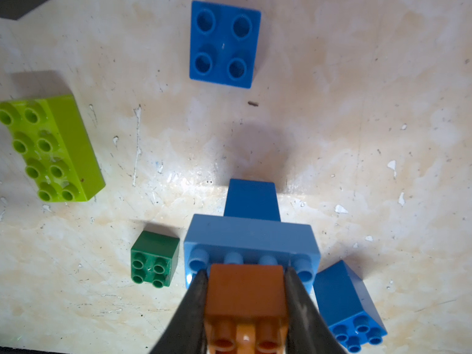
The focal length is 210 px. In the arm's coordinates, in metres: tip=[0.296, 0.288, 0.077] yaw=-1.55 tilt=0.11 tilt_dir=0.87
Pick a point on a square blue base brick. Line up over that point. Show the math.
Square blue base brick: pixel (252, 201)
Where the gripper would land: (245, 280)
Offset right in the picture ≈ 0.000 m
Offset up in the picture ≈ 0.012 m
Picture right, in the arm's axes = (cos(yaw), sin(yaw)) = (cos(-1.55), sin(-1.55)) = (0.021, -1.000)
Picture up, in the arm's axes = (-sin(yaw), cos(yaw)) = (1.000, 0.021)
Move = offset right × picture right + offset up × picture up = 0.000 × (0.021, -1.000) + 0.012 × (1.000, 0.021) = (0.012, 0.000) m
Goal = tip + move = (0.296, 0.288) + (0.012, 0.000) = (0.308, 0.288) m
Distance to move = √(0.012² + 0.000²) = 0.012 m
Lined up before the move (within 0.02 m)? 0.012 < 0.02, so yes
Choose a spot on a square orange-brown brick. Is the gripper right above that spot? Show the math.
Square orange-brown brick: pixel (245, 296)
Where the gripper would land: (245, 280)
Offset right in the picture ≈ 0.001 m
Offset up in the picture ≈ 0.010 m, after correcting for the viewing angle (in raw pixels, the point is below the landing spot)
Picture right, in the arm's axes = (cos(yaw), sin(yaw)) = (cos(-1.55), sin(-1.55)) = (0.021, -1.000)
Picture up, in the arm's axes = (-sin(yaw), cos(yaw)) = (1.000, 0.021)
Move = offset right × picture right + offset up × picture up = 0.001 × (0.021, -1.000) + 0.010 × (1.000, 0.021) = (0.010, -0.001) m
Goal = tip + move = (0.296, 0.288) + (0.010, -0.001) = (0.306, 0.287) m
Distance to move = √(0.010² + (-0.001)²) = 0.010 m
Lined up (within 0.02 m)? 0.010 < 0.02, so yes
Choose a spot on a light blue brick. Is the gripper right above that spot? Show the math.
Light blue brick: pixel (249, 237)
Where the gripper would land: (245, 280)
Offset right in the picture ≈ 0.001 m
Offset up in the picture ≈ 0.012 m
Picture right, in the arm's axes = (cos(yaw), sin(yaw)) = (cos(-1.55), sin(-1.55)) = (0.021, -1.000)
Picture up, in the arm's axes = (-sin(yaw), cos(yaw)) = (1.000, 0.021)
Move = offset right × picture right + offset up × picture up = 0.001 × (0.021, -1.000) + 0.012 × (1.000, 0.021) = (0.012, -0.001) m
Goal = tip + move = (0.296, 0.288) + (0.012, -0.001) = (0.308, 0.287) m
Distance to move = √(0.012² + (-0.001)²) = 0.012 m
Lined up (within 0.02 m)? 0.012 < 0.02, so yes
